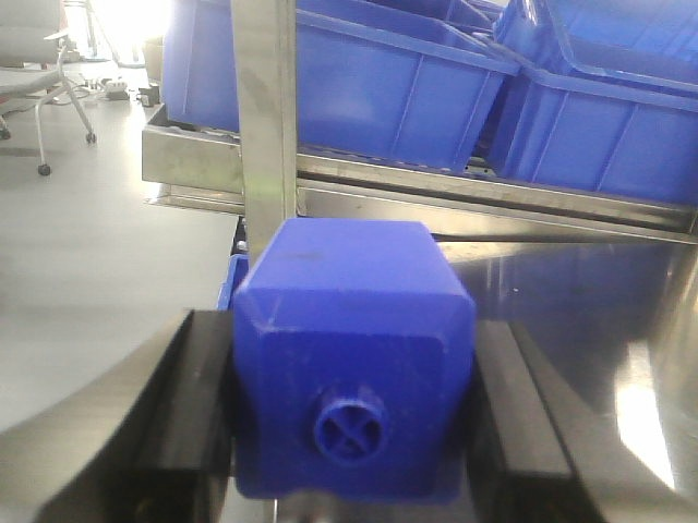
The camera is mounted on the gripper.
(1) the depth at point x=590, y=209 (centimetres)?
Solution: Around 75.4 cm.
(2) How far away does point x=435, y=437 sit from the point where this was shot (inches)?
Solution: I'd say 3.7 in.
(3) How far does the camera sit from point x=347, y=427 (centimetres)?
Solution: Somewhere near 9.0 cm.
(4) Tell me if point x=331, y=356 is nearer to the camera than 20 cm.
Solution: Yep.
